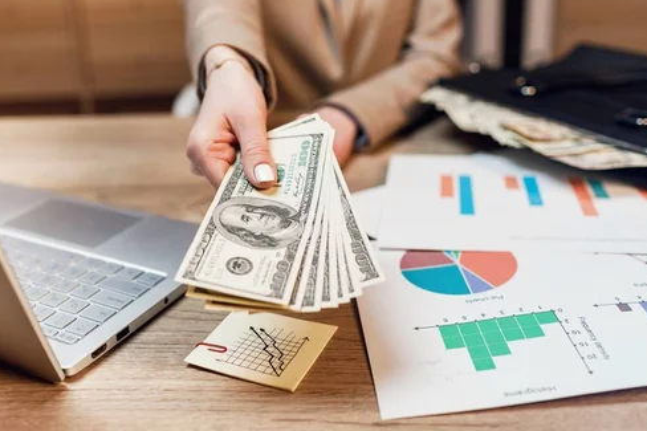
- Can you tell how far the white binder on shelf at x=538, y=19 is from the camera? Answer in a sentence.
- The z-distance from the camera to the white binder on shelf at x=538, y=19 is 244.3 cm.
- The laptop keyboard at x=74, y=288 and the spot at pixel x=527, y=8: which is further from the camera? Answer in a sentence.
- Of the laptop keyboard at x=74, y=288 and the spot at pixel x=527, y=8, the more distant from the viewpoint is the spot at pixel x=527, y=8.
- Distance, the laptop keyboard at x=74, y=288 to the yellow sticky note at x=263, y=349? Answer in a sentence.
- The real-world distance between the laptop keyboard at x=74, y=288 and the yellow sticky note at x=263, y=349 is approximately 15.7 cm.
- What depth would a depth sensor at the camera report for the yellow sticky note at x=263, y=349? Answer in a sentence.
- The yellow sticky note at x=263, y=349 has a depth from the camera of 76.7 cm.
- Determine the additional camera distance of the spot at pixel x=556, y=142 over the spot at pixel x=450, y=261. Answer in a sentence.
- The depth of the spot at pixel x=556, y=142 exceeds that of the spot at pixel x=450, y=261 by 15.6 cm.
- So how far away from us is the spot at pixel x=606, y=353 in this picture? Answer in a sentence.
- Seen from the camera, the spot at pixel x=606, y=353 lies at a depth of 73.6 cm.
